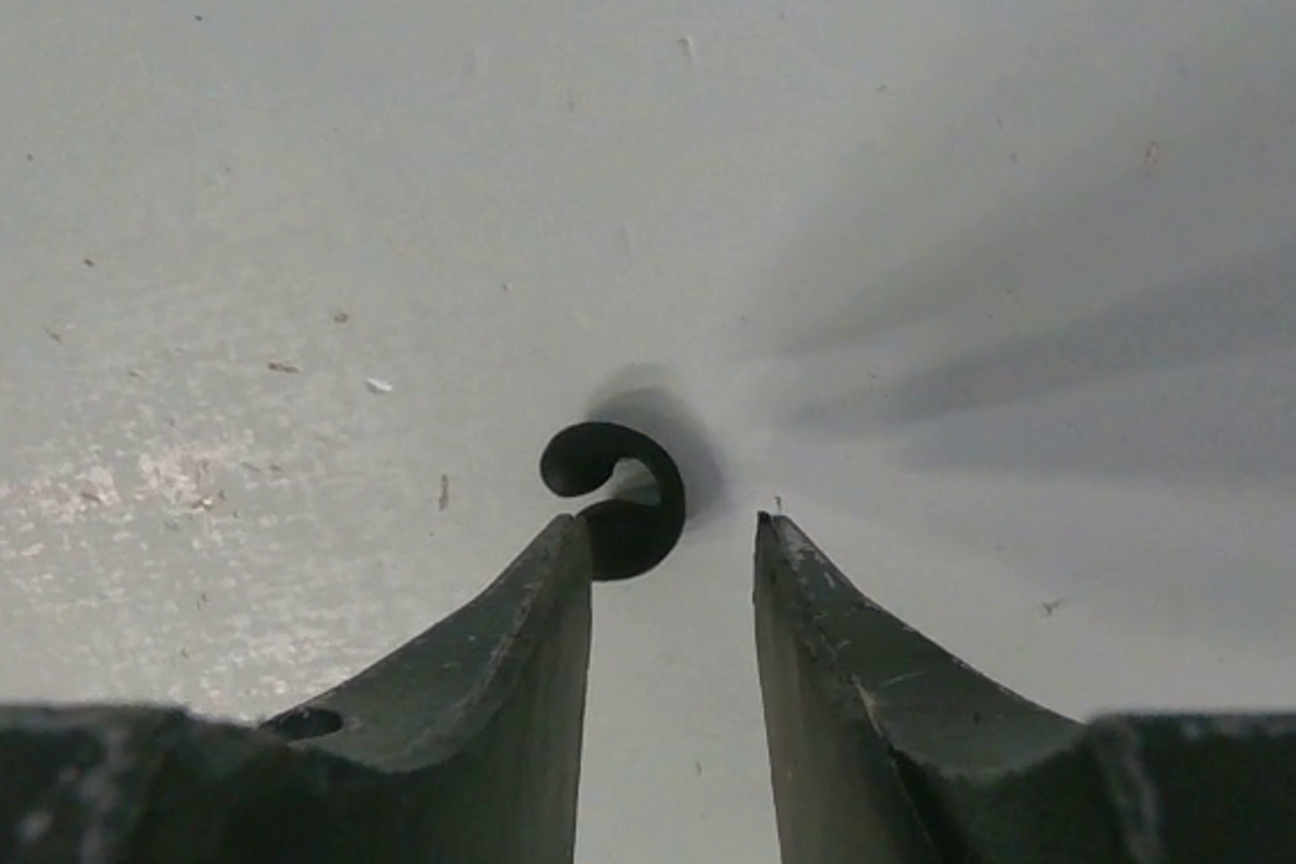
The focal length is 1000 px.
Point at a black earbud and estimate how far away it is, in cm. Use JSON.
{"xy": [635, 523], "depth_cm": 17.0}
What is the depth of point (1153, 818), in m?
0.033
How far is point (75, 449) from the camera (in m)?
0.205
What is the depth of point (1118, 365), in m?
0.145
